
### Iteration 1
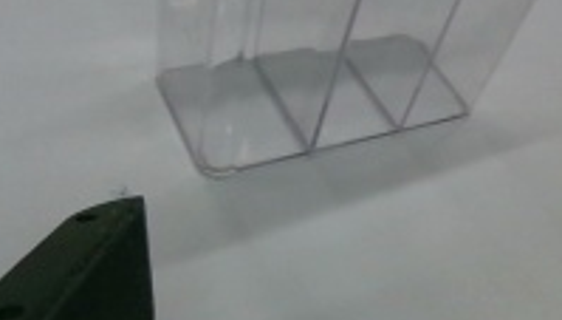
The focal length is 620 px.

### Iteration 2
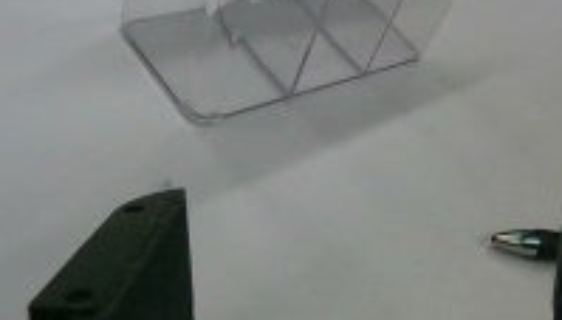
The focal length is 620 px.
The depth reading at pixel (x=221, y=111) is 222 mm.
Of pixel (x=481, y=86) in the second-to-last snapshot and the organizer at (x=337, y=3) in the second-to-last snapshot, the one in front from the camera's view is the organizer at (x=337, y=3) in the second-to-last snapshot.
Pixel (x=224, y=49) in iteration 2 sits 198 mm from the camera.
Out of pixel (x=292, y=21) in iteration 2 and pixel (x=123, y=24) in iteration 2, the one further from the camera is pixel (x=123, y=24) in iteration 2.
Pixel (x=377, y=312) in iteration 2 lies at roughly 188 mm from the camera.
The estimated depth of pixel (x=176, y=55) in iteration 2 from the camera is 217 mm.
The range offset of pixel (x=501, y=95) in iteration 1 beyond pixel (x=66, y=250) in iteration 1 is 206 mm.
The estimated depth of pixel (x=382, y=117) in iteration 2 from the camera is 255 mm.
